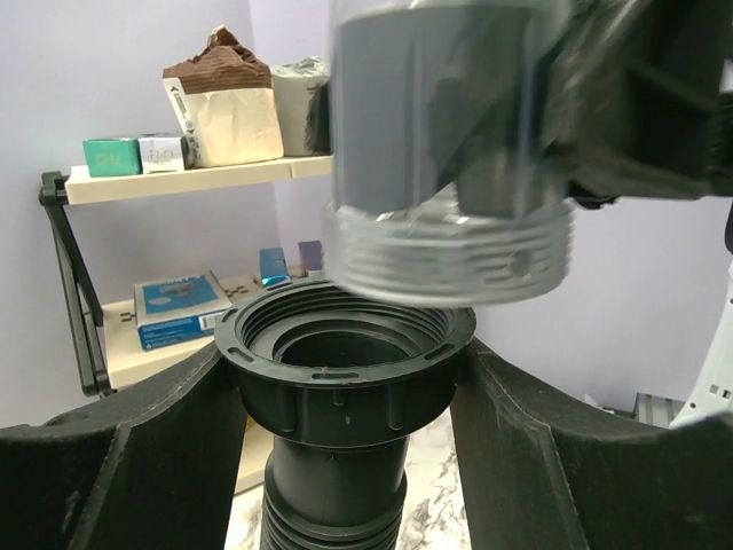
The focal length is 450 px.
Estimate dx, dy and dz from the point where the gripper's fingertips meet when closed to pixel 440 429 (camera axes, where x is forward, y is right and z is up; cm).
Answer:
(57.2, 12.0, -22.1)

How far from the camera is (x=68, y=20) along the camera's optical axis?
24.02 inches

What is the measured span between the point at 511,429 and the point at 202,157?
56.0cm

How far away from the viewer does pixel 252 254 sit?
91.3cm

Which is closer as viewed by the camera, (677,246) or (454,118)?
(454,118)

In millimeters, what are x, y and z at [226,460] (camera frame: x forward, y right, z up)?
(116, -37, -47)

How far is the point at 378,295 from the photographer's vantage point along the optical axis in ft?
0.29

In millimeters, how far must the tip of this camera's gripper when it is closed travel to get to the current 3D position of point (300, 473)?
46

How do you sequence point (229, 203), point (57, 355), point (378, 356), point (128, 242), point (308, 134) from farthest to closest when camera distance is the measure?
point (229, 203) → point (128, 242) → point (57, 355) → point (378, 356) → point (308, 134)

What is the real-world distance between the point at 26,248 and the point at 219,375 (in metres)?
0.66

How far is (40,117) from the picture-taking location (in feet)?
1.97

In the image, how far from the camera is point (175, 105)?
1.766 feet

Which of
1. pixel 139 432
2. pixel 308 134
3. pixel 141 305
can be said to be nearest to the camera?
pixel 139 432

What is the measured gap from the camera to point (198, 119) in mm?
535

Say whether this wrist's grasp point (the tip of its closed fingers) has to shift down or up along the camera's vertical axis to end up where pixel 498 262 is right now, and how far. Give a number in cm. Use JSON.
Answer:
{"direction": "up", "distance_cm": 2.2}

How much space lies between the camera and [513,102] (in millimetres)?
77

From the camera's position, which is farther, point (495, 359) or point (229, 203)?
point (229, 203)

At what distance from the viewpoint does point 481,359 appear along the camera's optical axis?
11.0 cm

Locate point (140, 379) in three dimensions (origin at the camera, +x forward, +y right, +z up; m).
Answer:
(0.505, -0.260, -0.112)

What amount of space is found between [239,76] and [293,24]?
13.64 inches

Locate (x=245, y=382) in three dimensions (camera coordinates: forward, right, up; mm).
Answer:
(108, -30, -24)

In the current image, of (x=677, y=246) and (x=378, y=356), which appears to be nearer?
(x=378, y=356)

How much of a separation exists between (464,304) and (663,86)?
0.08 meters

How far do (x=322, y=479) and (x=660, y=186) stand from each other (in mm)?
114

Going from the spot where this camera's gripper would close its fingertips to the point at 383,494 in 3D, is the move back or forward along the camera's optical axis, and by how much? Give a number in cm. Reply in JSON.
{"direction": "back", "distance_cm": 2.5}

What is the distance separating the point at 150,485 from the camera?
0.08 metres
